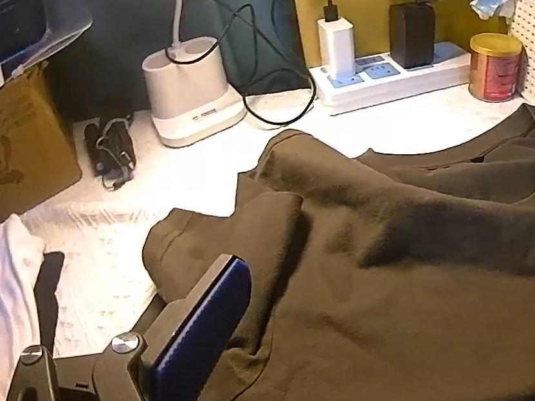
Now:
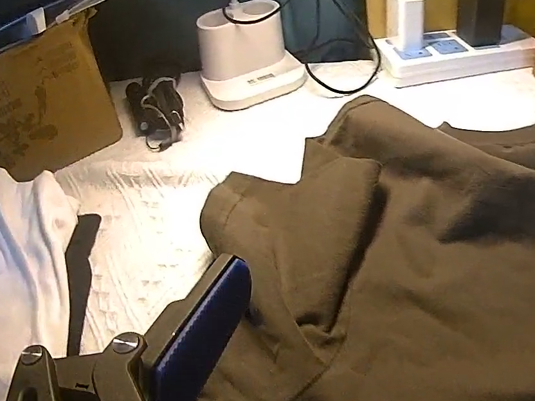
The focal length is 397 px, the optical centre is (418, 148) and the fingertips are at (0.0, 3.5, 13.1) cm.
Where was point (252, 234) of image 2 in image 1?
[185, 268]
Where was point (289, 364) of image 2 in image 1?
[217, 384]
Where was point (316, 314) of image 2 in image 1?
[241, 338]
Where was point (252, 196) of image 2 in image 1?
[190, 230]
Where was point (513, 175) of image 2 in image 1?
[422, 201]
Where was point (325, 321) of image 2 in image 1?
[250, 344]
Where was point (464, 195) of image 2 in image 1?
[378, 222]
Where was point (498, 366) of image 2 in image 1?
[408, 387]
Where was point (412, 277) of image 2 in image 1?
[331, 302]
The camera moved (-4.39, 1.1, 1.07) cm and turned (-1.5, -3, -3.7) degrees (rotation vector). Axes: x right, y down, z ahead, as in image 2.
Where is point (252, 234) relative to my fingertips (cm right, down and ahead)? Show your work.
Same point in image 1: (185, 268)
Lens distortion: too large to triangulate
Depth by eye ~ 20.9 cm
Right of the camera ~ -9.5 cm
Down from the camera ~ 5.0 cm
From the fingertips = (right, down, depth) - fingertips = (-9.5, 5.0, 20.9) - (0.0, 3.5, 13.1) = (-9.5, 1.5, 7.8) cm
Would the fingertips close on that exact spot? no
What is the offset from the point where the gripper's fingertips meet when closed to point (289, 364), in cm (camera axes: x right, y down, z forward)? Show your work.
Same point in image 1: (217, 384)
Lens distortion: too large to triangulate
Depth by eye ~ 15.9 cm
Right of the camera ~ -6.1 cm
Down from the camera ~ 10.2 cm
From the fingertips = (right, down, depth) - fingertips = (-6.1, 10.2, 15.9) - (0.0, 3.5, 13.1) = (-6.1, 6.7, 2.8) cm
Would the fingertips close on that exact spot? no
